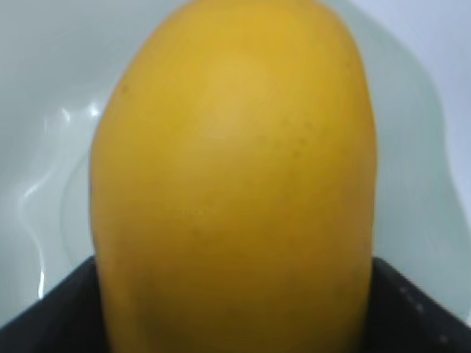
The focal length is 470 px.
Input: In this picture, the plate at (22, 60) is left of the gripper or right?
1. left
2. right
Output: 1
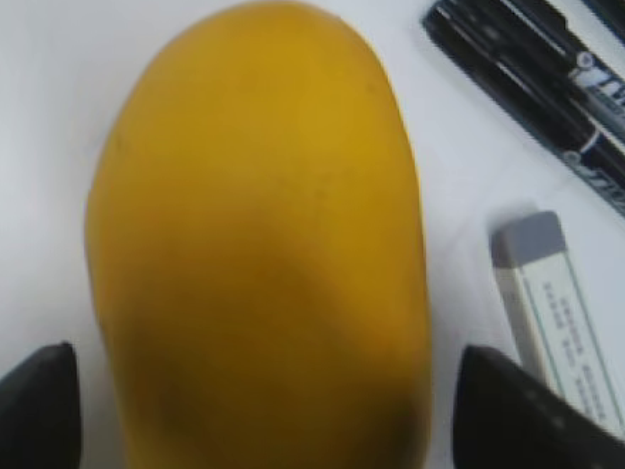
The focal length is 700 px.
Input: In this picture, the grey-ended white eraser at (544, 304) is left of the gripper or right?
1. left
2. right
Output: 2
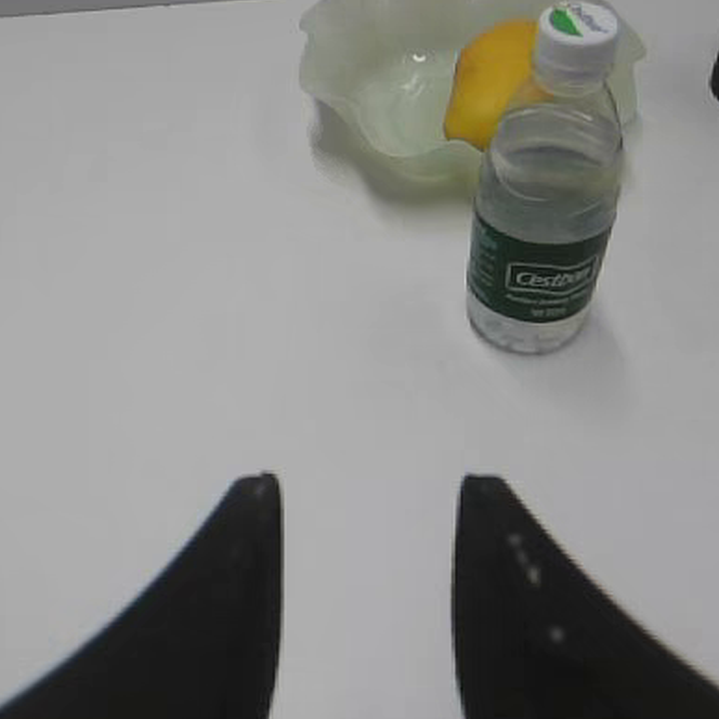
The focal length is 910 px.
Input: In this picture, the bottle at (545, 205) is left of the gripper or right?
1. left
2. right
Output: 2
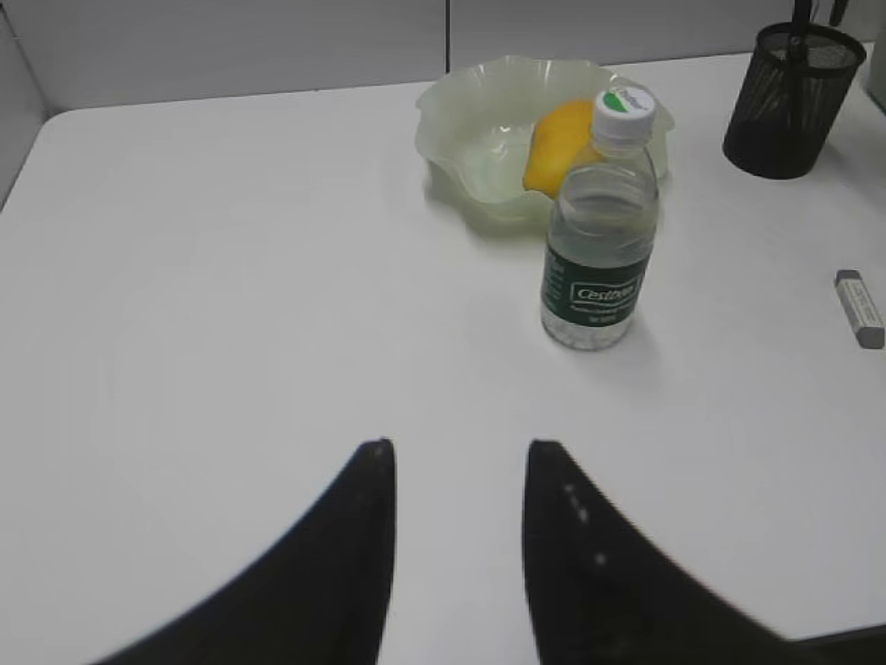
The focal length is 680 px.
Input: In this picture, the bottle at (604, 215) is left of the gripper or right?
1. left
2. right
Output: 2
